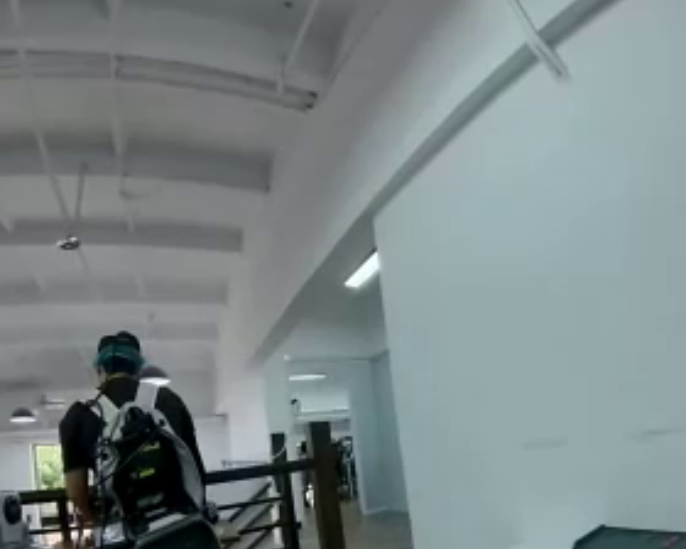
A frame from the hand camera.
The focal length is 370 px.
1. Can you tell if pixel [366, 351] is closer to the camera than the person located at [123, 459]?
No
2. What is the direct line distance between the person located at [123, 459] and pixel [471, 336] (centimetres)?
Around 114.7 centimetres
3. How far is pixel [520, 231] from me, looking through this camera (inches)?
Around 37.6 inches
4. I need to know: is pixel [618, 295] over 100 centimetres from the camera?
No
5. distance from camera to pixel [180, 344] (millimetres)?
Around 5533 millimetres
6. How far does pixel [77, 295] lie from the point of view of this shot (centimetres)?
Around 466.7 centimetres
